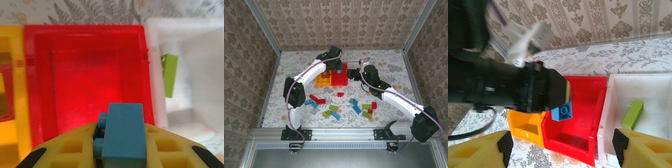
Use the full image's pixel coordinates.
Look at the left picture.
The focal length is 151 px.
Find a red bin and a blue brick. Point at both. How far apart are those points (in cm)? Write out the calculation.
Red bin: at (88, 37), depth ≈ 15.2 cm
Blue brick: at (122, 135), depth ≈ 6.9 cm
Offset across the image ≈ 7.4 cm
Depth offset = 15.2 − 6.9 = 8.3 cm
Straight-line distance = √(offset across the image² + depth offset²) = √(7.4² + 8.3²) = 11.1 cm
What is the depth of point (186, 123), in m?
0.259
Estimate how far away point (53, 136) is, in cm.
17.4
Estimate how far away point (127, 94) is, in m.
0.210
